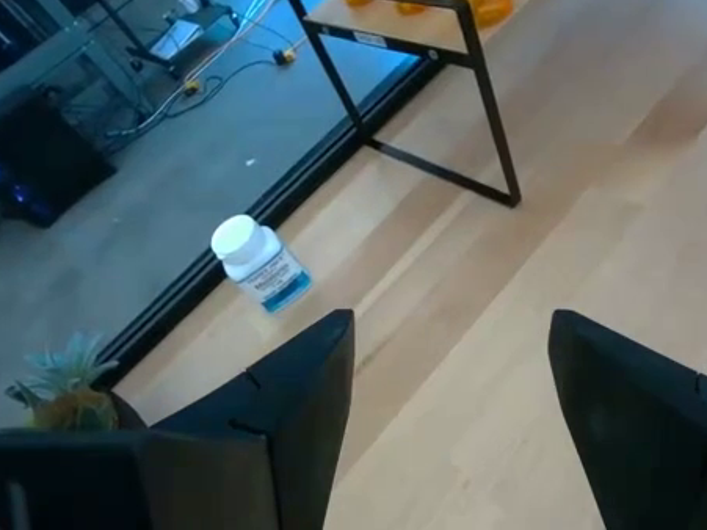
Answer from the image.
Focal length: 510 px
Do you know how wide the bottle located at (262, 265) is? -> It measures about 0.049 meters.
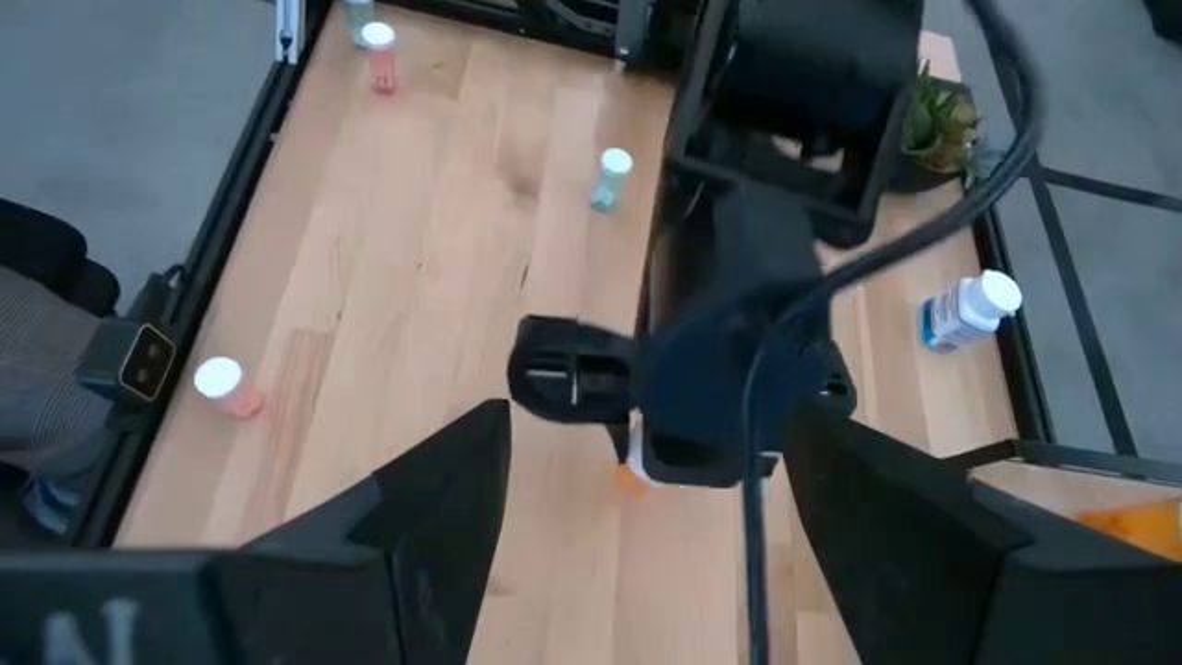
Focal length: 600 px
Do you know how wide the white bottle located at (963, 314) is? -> It measures about 0.050 meters.
